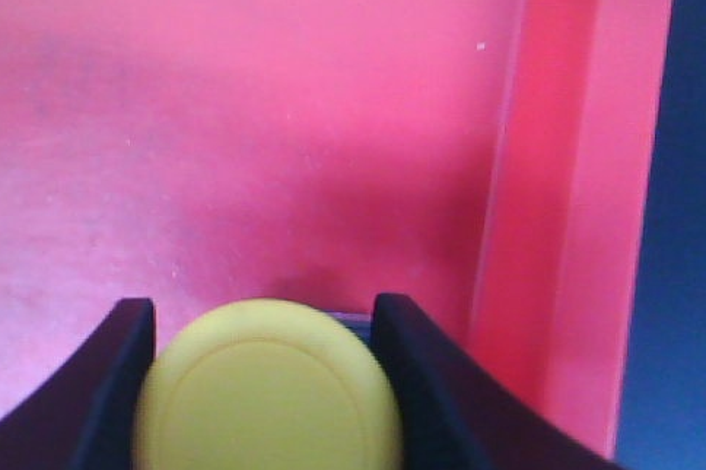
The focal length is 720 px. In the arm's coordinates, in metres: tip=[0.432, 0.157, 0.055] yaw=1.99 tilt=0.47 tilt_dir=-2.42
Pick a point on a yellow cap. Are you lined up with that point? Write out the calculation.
Yellow cap: at (269, 419)
Going straight down, the gripper lands at: (264, 349)
Offset right in the picture ≈ 0.003 m
Offset up in the picture ≈ -0.007 m
Picture right, in the arm's axes = (cos(yaw), sin(yaw)) = (cos(1.99), sin(1.99)) = (-0.407, 0.913)
Picture up, in the arm's axes = (-sin(yaw), cos(yaw)) = (-0.913, -0.407)
Move = offset right × picture right + offset up × picture up = 0.003 × (-0.407, 0.913) + (-0.007) × (-0.913, -0.407) = (0.005, 0.006) m
Target = tip + move = (0.432, 0.157) + (0.005, 0.006) = (0.437, 0.163) m
Length of the move = √(0.005² + 0.006²) = 0.008 m
Lined up (within 0.02 m)? 0.008 < 0.02, so yes
